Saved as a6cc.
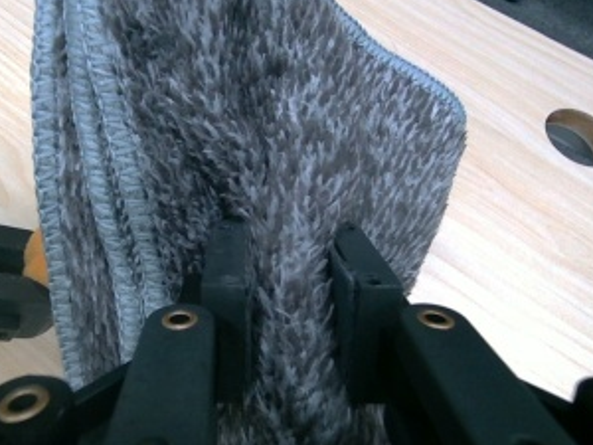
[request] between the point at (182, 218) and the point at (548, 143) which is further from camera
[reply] the point at (548, 143)
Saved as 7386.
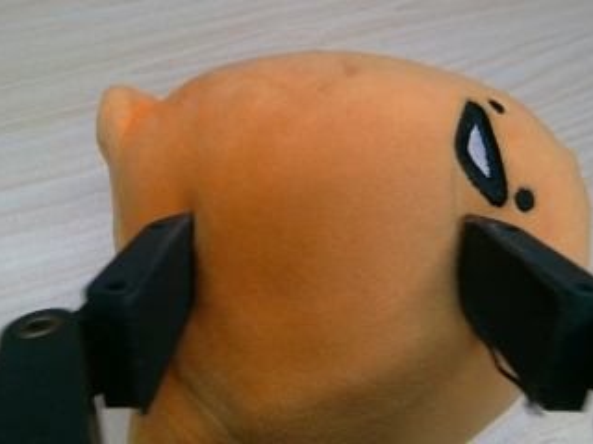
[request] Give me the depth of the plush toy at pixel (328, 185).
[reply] 9.1 cm
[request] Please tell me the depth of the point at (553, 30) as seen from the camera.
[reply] 28.1 cm
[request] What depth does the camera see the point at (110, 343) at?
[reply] 6.4 cm
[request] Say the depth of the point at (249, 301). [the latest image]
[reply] 9.2 cm
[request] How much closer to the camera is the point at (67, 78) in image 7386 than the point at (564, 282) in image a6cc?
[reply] 5.1 cm
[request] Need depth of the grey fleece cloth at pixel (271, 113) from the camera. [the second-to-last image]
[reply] 9.3 cm
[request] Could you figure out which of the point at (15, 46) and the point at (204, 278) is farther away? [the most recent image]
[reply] the point at (15, 46)
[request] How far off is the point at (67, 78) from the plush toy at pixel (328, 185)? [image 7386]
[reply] 19.7 cm
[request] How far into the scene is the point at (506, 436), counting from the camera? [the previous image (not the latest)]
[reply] 5.0 cm
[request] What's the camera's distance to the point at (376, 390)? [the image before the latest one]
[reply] 8.0 cm
